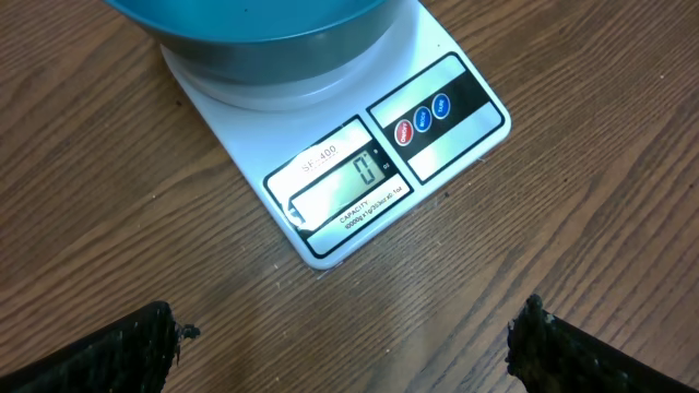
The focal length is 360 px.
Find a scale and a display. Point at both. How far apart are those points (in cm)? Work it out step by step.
Scale: at (345, 141), depth ≈ 20.5 cm
Display: at (353, 178), depth ≈ 20.3 cm
Difference in the image plane ≈ 2.2 cm
Depth difference = 20.5 − 20.3 = 0.2 cm
Distance = √(difference in the image plane² + depth difference²) = √(2.2² + 0.2²) = 2.2 cm
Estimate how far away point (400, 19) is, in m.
0.22
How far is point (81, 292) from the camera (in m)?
0.20
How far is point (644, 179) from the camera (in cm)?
22.5
